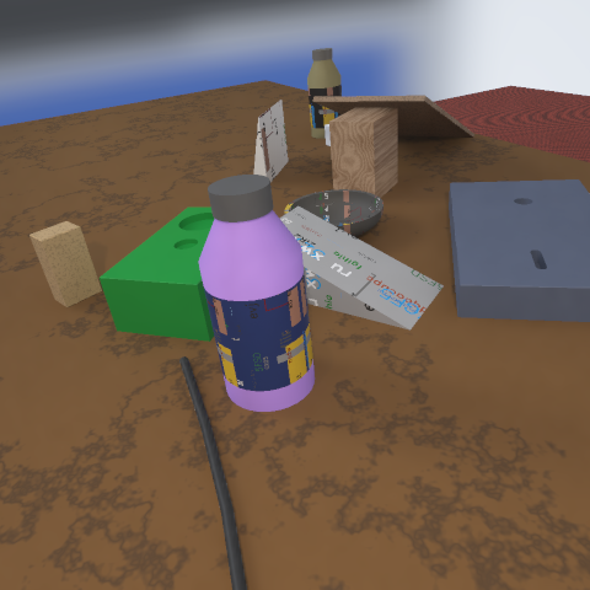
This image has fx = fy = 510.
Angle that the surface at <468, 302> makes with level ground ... 90 degrees
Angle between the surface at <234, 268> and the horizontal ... 60 degrees
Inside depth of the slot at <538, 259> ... 0.9cm
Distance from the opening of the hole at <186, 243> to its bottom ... 0.4cm
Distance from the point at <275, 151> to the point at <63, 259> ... 33.4cm
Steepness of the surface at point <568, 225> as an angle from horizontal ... 0 degrees
